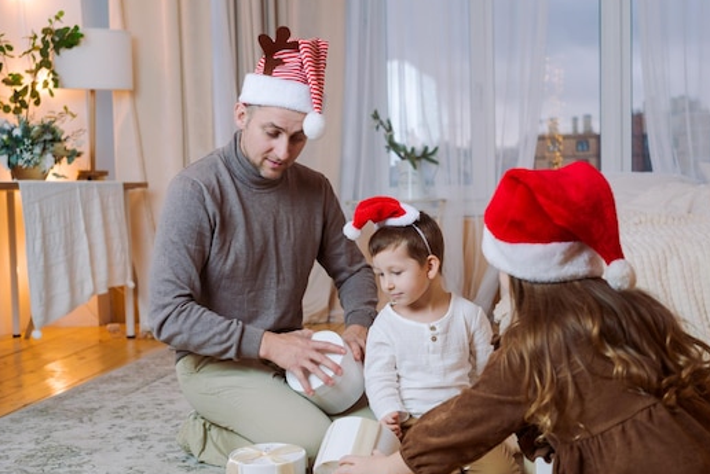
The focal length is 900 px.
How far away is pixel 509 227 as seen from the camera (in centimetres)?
121

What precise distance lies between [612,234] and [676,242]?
1.19 metres

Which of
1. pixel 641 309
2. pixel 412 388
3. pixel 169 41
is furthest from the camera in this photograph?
pixel 169 41

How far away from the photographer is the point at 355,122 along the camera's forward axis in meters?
4.56

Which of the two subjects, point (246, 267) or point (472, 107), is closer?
point (246, 267)

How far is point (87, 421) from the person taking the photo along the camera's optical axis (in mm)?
2558

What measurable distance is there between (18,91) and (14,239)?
66 centimetres

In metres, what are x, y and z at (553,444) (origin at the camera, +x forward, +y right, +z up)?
(1.22, 0.27, -0.28)

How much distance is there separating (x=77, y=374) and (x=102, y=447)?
1062 millimetres

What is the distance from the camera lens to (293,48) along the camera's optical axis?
6.61 ft

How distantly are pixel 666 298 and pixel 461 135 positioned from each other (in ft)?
7.76

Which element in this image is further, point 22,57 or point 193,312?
point 22,57

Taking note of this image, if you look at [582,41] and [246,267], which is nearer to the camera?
[246,267]

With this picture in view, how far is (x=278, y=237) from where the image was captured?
2.09 meters

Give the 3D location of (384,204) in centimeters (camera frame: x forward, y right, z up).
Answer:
(187, 6, 7)

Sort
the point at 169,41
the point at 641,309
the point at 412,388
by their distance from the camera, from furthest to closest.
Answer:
the point at 169,41 > the point at 412,388 > the point at 641,309

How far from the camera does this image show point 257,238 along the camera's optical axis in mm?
2057

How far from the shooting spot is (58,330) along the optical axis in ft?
14.2

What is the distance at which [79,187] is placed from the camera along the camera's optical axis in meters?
3.60

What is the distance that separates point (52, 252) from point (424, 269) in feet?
6.66

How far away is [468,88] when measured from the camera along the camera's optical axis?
4428 mm

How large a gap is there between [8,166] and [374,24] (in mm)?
1916

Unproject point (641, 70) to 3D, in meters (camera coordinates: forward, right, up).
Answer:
(4.51, 1.45, 0.84)
